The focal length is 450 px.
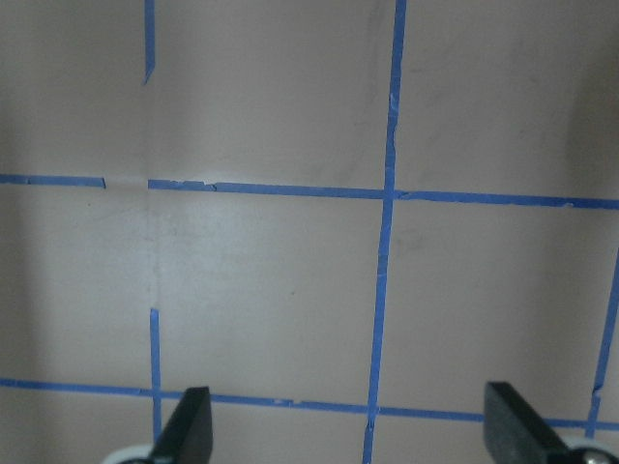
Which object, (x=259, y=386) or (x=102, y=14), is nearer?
(x=102, y=14)

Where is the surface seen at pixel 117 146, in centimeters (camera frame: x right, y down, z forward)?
(-20.1, -8.9, 46.6)

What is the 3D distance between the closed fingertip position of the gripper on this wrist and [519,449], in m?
0.060

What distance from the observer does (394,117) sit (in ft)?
1.450

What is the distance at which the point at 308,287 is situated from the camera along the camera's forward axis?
1.582 feet

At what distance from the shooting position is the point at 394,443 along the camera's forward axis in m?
0.511

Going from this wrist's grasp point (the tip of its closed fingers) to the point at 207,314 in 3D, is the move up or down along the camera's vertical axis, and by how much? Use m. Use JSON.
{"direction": "down", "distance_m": 0.034}

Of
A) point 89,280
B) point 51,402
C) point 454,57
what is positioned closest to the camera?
point 454,57

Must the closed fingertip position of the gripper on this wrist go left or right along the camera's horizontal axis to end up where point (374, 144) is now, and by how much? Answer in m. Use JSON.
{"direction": "right", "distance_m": 0.051}

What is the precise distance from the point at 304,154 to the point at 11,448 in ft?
1.672

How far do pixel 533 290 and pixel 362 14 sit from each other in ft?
1.067

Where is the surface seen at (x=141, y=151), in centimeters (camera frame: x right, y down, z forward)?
(-17.6, -8.4, 46.6)

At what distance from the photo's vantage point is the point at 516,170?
1.455 ft

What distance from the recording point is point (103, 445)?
0.538 meters

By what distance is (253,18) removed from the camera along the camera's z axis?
0.433 meters

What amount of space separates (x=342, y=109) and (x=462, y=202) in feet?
0.499

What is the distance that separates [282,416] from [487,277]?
10.80 inches

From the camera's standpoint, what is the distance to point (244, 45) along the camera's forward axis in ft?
1.438

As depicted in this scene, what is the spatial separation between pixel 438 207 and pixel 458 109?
0.097 metres

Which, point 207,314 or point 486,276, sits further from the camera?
point 207,314

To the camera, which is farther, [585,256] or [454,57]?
[585,256]

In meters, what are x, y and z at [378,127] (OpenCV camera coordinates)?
(0.066, -0.104, 0.445)

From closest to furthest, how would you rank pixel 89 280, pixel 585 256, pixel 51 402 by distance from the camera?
pixel 585 256, pixel 89 280, pixel 51 402

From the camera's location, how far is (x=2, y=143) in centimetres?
47.4

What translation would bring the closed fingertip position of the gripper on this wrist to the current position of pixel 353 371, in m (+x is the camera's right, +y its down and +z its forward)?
(0.035, 0.097, 0.337)

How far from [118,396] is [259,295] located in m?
0.213

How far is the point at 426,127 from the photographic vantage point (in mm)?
442
